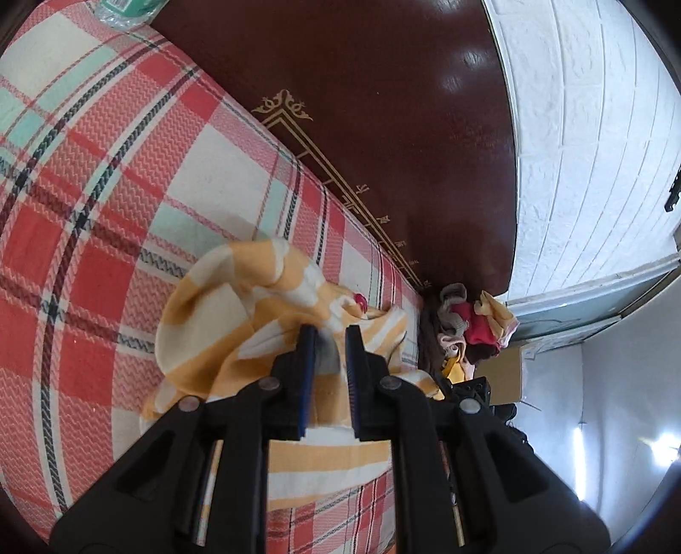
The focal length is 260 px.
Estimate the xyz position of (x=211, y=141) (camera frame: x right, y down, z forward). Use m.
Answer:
(-0.097, -0.103, 0.173)

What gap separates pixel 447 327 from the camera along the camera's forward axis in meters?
0.513

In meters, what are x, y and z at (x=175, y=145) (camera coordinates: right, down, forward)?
(-0.112, -0.089, 0.145)

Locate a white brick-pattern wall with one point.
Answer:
(596, 149)

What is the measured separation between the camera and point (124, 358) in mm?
100

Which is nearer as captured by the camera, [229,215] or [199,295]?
[199,295]

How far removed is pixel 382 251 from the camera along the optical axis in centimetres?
42.0

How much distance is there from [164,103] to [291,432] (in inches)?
8.57

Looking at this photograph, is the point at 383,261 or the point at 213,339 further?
the point at 383,261

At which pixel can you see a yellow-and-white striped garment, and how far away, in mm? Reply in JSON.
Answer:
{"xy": [221, 307], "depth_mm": 122}

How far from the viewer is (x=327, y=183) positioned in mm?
311

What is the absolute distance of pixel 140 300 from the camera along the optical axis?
0.116 m

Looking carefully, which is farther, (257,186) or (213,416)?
(257,186)

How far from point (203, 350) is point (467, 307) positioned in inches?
22.11

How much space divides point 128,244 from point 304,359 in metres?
0.116

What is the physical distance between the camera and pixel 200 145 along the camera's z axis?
16.5cm

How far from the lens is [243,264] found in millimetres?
128

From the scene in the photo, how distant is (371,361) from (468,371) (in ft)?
1.901

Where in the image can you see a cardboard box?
(502, 375)

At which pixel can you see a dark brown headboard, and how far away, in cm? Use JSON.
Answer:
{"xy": [383, 107], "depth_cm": 22.2}

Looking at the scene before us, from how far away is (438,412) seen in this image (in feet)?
0.229

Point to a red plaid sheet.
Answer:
(107, 192)
